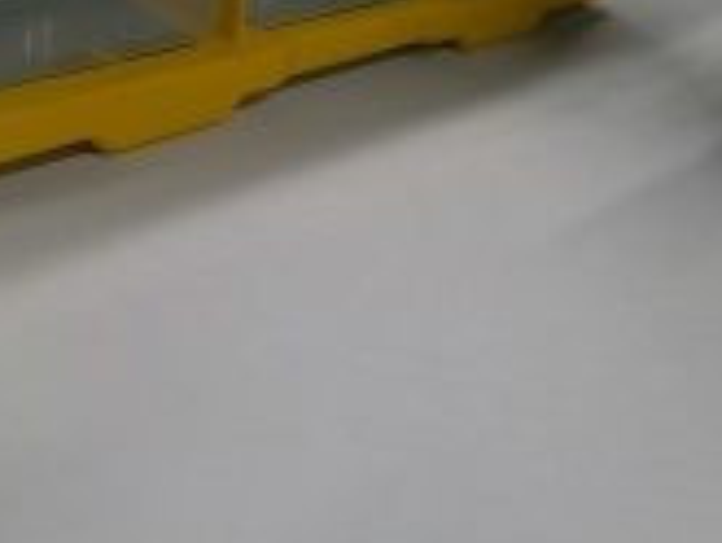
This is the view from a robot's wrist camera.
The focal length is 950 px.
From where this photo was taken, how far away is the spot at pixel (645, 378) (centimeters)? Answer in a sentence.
The z-distance from the camera to the spot at pixel (645, 378) is 26.5 centimeters.

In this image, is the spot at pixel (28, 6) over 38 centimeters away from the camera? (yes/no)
No

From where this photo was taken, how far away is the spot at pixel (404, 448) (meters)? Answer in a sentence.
In this image, the depth of the spot at pixel (404, 448) is roughly 0.225 meters.

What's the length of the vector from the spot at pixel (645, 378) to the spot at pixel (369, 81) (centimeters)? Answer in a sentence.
A string stretched from the spot at pixel (645, 378) to the spot at pixel (369, 81) would measure 18.2 centimeters.

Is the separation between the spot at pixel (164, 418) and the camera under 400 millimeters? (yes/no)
Yes

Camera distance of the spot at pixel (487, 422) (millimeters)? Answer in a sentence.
The distance between the lens and the spot at pixel (487, 422) is 238 millimeters.

